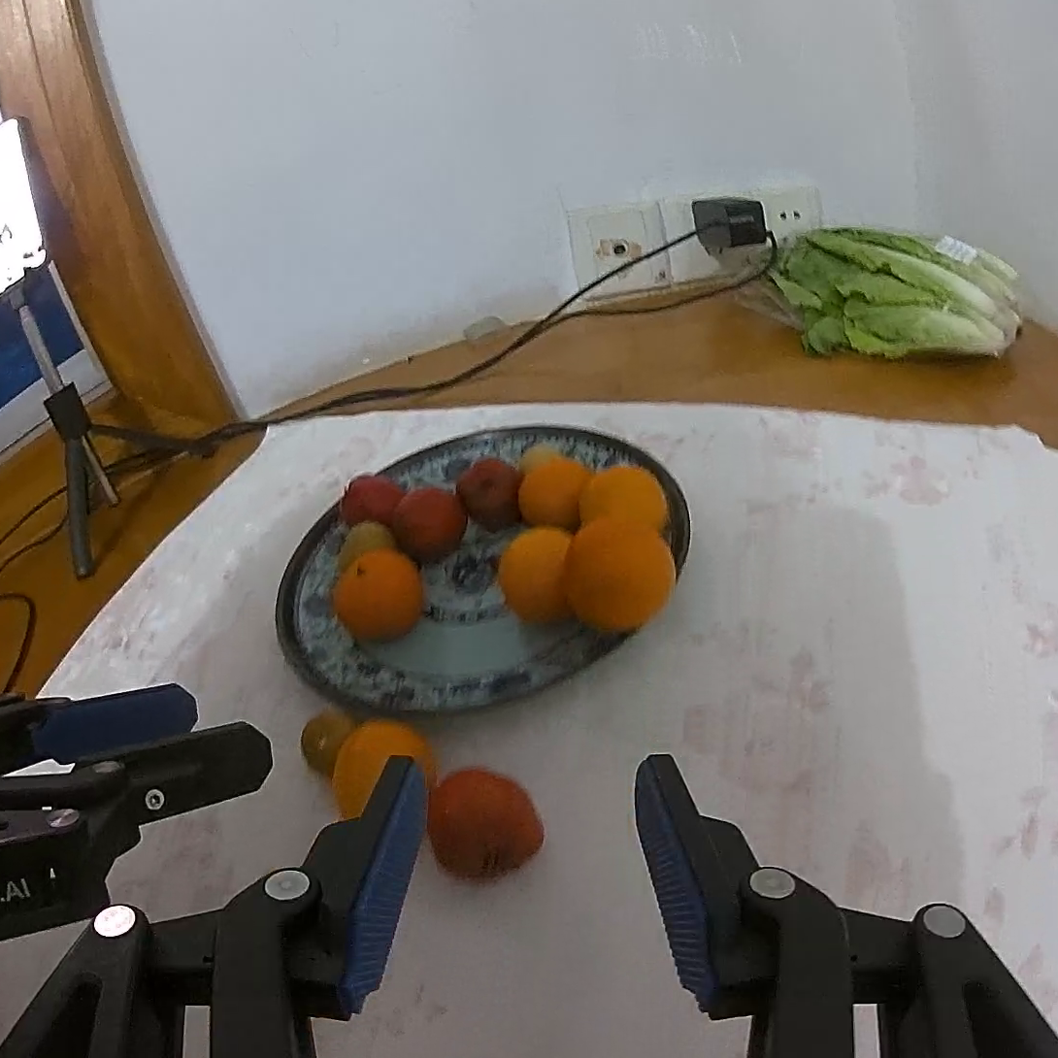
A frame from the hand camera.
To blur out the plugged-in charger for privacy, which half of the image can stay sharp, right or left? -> left
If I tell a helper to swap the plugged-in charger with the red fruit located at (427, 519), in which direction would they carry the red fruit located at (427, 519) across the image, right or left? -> right
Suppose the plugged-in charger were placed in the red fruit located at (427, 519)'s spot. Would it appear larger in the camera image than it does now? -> yes
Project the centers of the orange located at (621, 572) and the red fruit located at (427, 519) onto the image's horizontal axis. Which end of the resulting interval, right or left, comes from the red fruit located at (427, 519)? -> left
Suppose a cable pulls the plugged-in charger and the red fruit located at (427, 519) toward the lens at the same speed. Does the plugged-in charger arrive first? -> no
